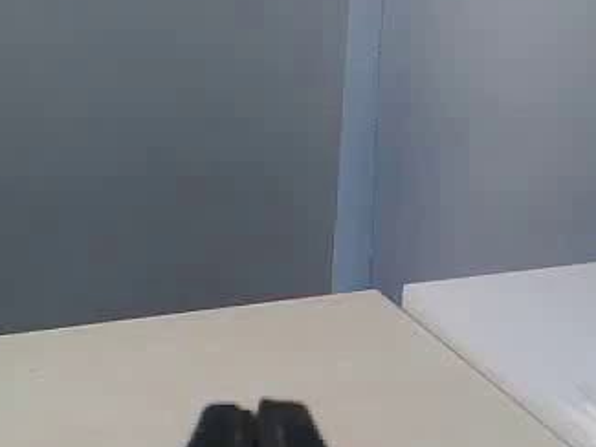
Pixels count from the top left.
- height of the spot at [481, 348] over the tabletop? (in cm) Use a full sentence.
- Measured up from the tabletop, the spot at [481, 348] is at 0.0 cm.
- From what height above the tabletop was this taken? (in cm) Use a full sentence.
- The lens's height over the tabletop is 30.8 cm.
